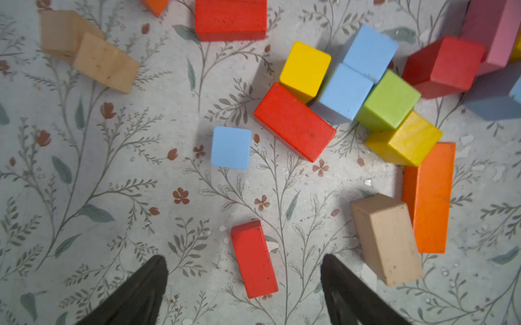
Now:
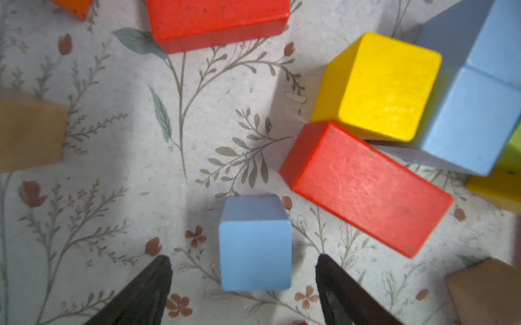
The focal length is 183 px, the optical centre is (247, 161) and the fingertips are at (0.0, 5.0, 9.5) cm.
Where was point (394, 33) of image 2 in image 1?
[327, 47]
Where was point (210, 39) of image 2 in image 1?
[224, 36]
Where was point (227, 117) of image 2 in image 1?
[228, 81]
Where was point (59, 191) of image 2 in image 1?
[123, 111]
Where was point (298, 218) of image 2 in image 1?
[262, 148]
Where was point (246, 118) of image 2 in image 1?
[238, 83]
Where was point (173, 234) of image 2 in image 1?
[186, 148]
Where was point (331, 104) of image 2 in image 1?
[279, 76]
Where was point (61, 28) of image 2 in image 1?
[145, 19]
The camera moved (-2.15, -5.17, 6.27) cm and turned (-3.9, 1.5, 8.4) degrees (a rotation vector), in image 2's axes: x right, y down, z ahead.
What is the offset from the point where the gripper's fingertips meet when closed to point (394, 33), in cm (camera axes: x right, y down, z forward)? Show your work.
In image 1: (327, 47)
Lens distortion: small
With the camera's turn undone = (327, 47) rotated by (3.9, -1.5, -8.4) degrees = (306, 19)
Parallax in x = 306 − 394 = -88 px
Pixels from centre = 306 − 247 = 59 px
Depth = (focal length × move right − pixels from centre × move ahead) / parallax = (183 × (-2.15) − 59 × 6.27) / (-88) = (-393.45 − 369.93) / (-88) = -763.38 / (-88) = 8.7 cm
Right of the camera ≈ 7.0 cm
Down from the camera ≈ -5.7 cm
Offset = (right, down, depth) − fingertips = (7.0, -5.7, 8.7) − (0.0, 5.0, 9.5) = (7.0, -10.7, -0.8) cm
Between the fingers? no
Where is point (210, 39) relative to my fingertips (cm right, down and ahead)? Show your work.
In image 1: (224, 36)
Lens distortion: small, but non-square pixels can throw off triangulation
Estimated depth ≈ 8.2 cm
Right of the camera ≈ -1.7 cm
Down from the camera ≈ -5.2 cm
Offset = (right, down, depth) − fingertips = (-1.7, -5.2, 8.2) − (0.0, 5.0, 9.5) = (-1.7, -10.2, -1.3) cm
Between the fingers? no
